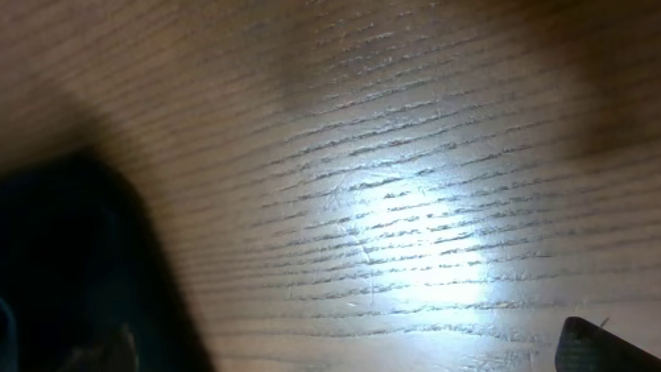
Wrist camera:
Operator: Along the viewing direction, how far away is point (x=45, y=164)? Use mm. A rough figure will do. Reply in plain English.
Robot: Depth: 179 millimetres.
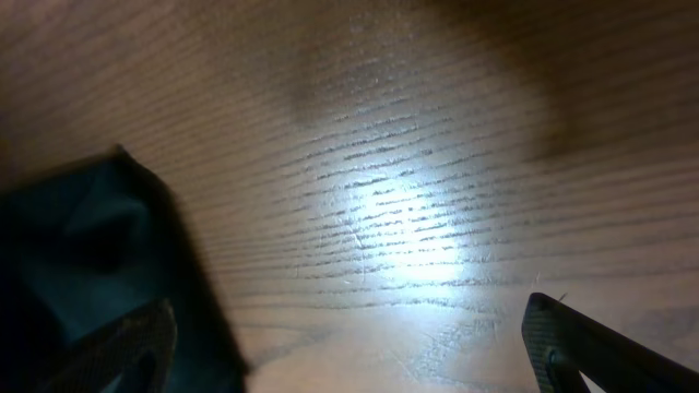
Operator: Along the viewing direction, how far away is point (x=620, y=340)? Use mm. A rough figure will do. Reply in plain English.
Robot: Depth: 68 millimetres.
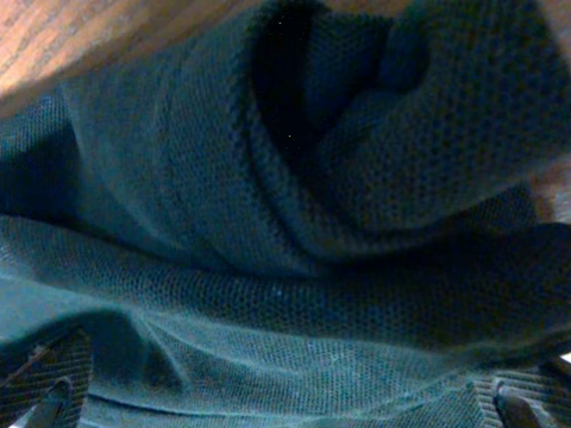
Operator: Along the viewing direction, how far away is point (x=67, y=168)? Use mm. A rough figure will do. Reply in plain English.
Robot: Depth: 95 millimetres.
